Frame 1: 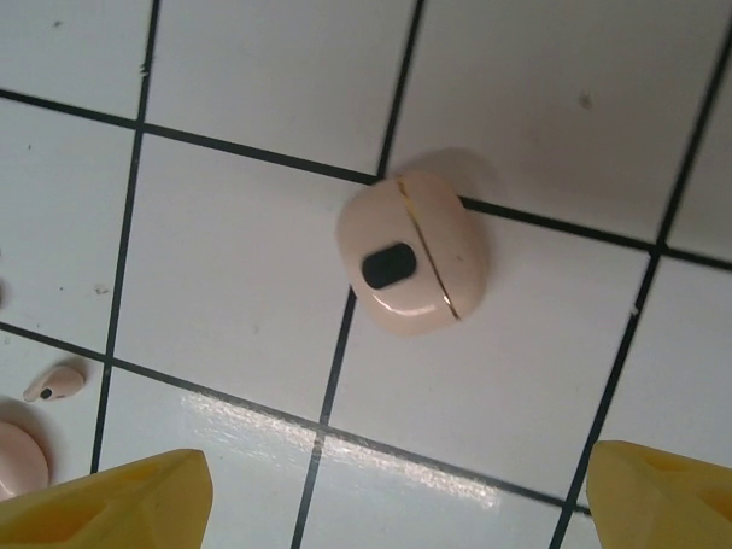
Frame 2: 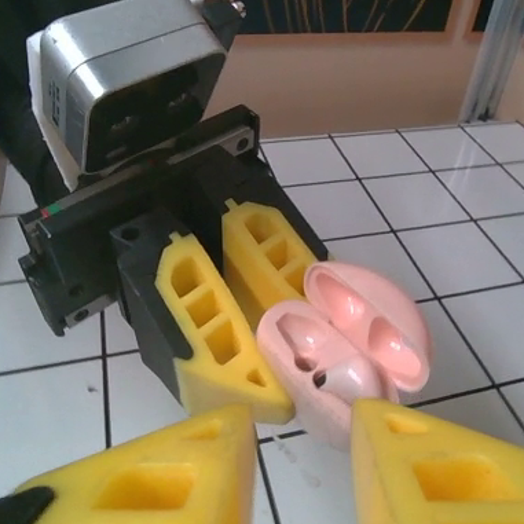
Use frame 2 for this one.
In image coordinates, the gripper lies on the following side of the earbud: left.
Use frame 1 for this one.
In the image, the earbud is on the left.
